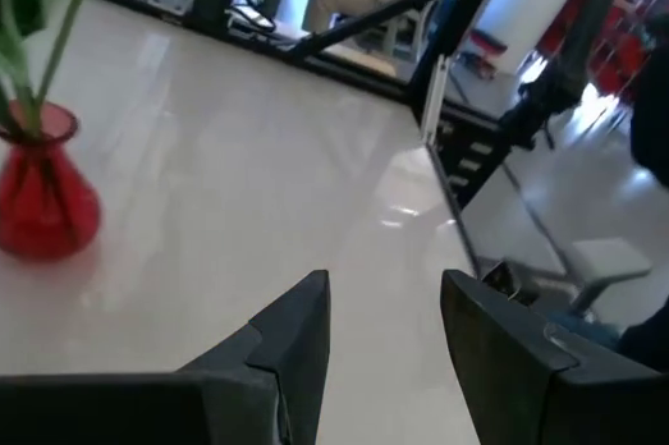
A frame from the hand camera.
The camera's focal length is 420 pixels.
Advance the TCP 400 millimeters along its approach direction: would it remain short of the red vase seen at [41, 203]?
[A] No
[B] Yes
A
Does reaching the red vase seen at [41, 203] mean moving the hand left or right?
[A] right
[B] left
B
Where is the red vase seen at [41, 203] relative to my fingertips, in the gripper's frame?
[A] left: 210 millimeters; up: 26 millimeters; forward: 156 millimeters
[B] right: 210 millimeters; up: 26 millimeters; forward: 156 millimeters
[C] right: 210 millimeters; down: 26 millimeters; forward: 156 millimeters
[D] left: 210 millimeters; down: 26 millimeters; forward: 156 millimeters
D
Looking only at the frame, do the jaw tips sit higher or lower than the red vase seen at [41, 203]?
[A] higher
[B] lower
B
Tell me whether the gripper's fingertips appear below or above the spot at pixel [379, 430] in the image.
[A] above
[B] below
A
